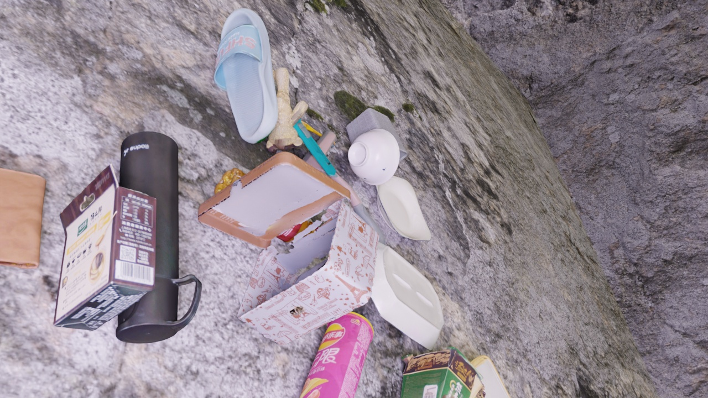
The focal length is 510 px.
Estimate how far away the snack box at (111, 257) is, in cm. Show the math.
Edges: (108, 164), (99, 327)
Actual span across the line of sight ≈ 16.1 cm
Apparent span = √((108 - 99)² + (327 - 164)²) = 163 px
Distance from the camera = focal length · actual span / apparent span = 510 · 16.1 / 163 = 50.4 cm
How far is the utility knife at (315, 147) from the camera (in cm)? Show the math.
Edges: (295, 122), (334, 176)
Actual span across the line of sight ≈ 12.1 cm
Apparent span = √((334 - 295)² + (176 - 122)²) = 67 px
Distance from the camera = focal length · actual span / apparent span = 510 · 12.1 / 67 = 92.1 cm
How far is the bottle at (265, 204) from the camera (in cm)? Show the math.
Edges: (213, 209), (331, 191)
Actual span across the line of sight ≈ 18.0 cm
Apparent span = √((331 - 213)² + (209 - 191)²) = 119 px
Distance from the camera = focal length · actual span / apparent span = 510 · 18.0 / 119 = 77.1 cm
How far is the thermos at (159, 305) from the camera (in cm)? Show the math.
Edges: (162, 133), (157, 341)
Actual span across the line of sight ≈ 23.9 cm
Apparent span = √((162 - 157)² + (341 - 133)²) = 208 px
Distance from the camera = focal length · actual span / apparent span = 510 · 23.9 / 208 = 58.6 cm
